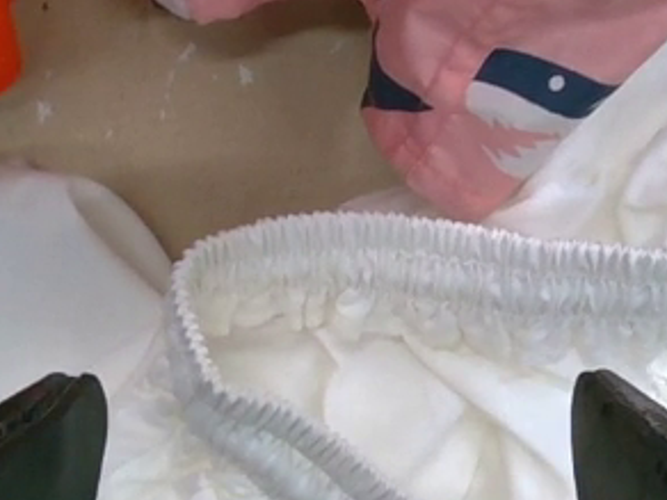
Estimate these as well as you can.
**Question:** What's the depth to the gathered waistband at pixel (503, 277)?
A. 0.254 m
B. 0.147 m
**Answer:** A. 0.254 m

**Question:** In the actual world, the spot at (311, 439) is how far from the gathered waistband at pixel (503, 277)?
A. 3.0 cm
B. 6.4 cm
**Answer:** B. 6.4 cm

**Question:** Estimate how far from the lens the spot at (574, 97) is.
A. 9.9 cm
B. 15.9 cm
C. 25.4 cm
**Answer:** C. 25.4 cm

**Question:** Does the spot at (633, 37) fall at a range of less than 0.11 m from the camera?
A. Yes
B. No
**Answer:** B. No

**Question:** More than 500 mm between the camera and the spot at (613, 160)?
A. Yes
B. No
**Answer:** B. No

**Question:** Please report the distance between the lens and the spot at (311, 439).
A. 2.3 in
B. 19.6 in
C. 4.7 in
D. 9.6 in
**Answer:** D. 9.6 in

